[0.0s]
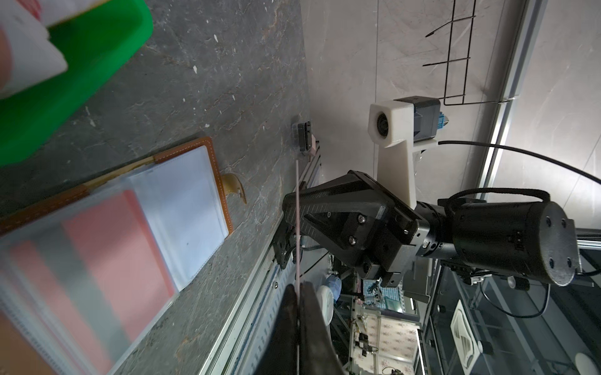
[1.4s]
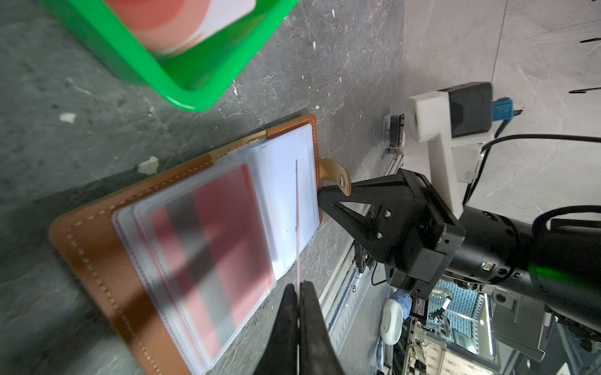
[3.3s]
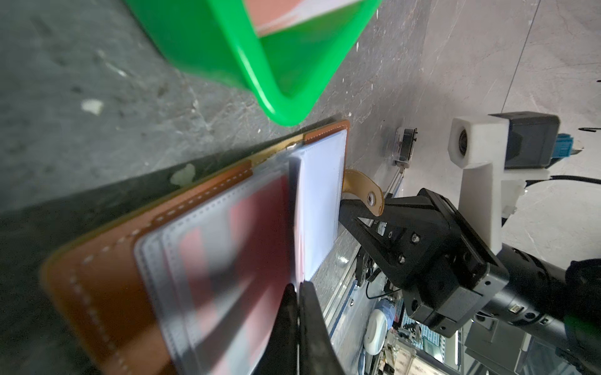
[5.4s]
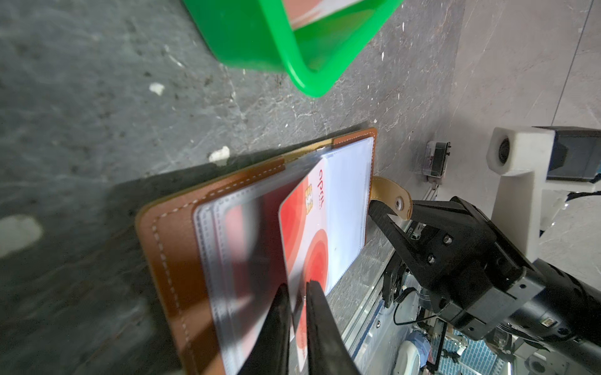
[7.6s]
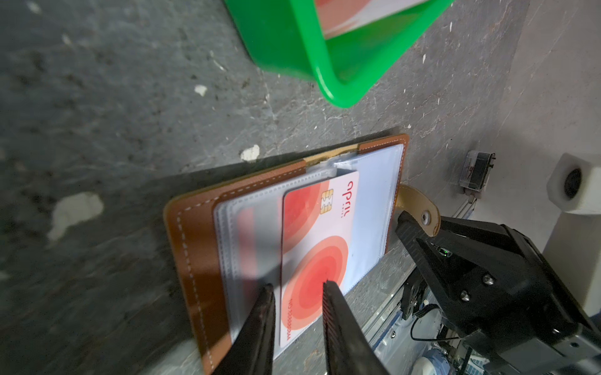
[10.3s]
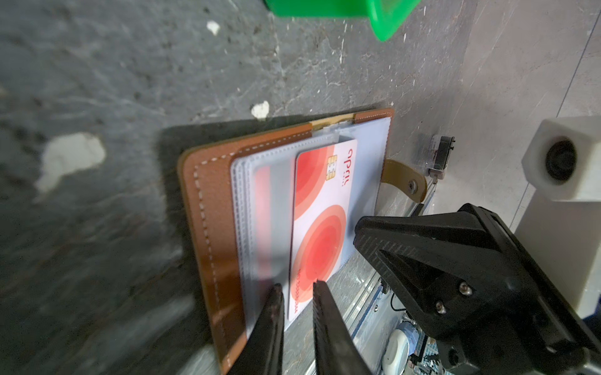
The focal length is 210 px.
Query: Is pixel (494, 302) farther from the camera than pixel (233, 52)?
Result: Yes.
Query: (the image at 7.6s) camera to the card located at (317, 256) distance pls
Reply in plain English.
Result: 0.113 m or so.
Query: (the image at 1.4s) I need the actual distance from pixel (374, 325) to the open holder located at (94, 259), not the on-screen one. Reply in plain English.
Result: It comes to 0.598 m.
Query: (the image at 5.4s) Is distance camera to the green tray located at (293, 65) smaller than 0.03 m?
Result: No.
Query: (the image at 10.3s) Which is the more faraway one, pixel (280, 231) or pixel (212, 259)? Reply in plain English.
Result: Pixel (280, 231) is further.
